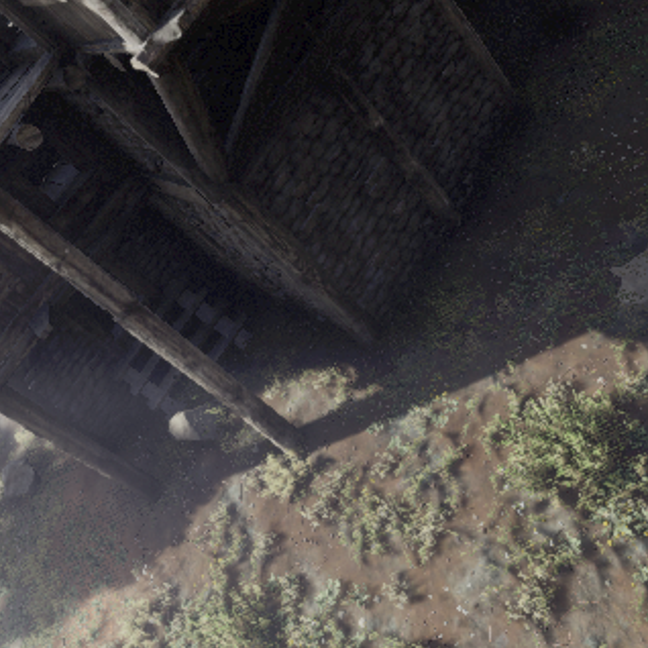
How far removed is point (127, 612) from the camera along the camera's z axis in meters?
12.2

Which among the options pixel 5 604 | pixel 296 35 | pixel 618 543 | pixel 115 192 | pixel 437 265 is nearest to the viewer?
pixel 618 543

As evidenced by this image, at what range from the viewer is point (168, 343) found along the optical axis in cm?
959

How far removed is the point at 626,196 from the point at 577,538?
4940mm

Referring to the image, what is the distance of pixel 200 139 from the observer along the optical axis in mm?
7761

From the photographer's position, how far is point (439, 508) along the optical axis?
9853mm

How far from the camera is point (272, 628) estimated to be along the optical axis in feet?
34.3

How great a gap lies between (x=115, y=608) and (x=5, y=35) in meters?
10.3

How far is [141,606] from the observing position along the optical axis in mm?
11923

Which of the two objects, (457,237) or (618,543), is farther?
(457,237)

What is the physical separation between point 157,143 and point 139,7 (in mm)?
2887

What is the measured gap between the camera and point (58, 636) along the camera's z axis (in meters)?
12.9

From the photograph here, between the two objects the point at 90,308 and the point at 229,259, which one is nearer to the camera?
the point at 229,259

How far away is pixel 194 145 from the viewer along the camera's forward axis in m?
7.92

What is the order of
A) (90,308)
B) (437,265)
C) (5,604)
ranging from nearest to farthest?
(437,265), (5,604), (90,308)

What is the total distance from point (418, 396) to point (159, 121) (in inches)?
232

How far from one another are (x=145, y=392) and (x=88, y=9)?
9572 mm

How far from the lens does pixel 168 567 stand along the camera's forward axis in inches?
482

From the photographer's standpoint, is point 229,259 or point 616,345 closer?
point 616,345

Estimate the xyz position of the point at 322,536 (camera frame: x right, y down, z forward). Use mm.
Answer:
(-128, 3181, 10793)

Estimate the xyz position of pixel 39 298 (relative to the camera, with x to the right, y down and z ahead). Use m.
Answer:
(-4.90, -0.42, 10.62)

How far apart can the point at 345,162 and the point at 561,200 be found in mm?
3531

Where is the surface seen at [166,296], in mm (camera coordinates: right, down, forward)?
(-3665, -649, 14671)
